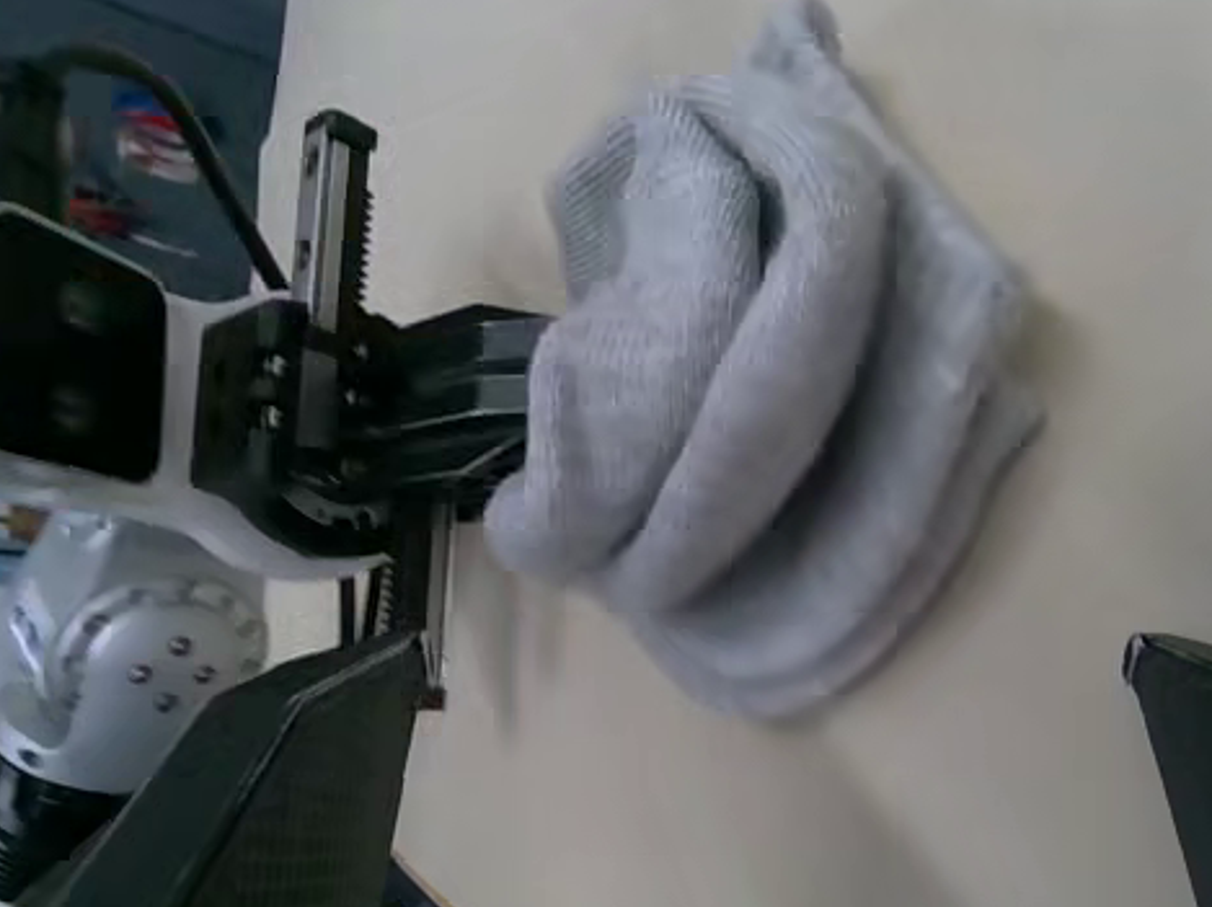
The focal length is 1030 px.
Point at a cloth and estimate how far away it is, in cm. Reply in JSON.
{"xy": [779, 414], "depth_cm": 11.7}
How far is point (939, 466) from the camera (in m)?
0.121
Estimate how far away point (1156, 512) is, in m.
0.111
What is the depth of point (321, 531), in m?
0.216
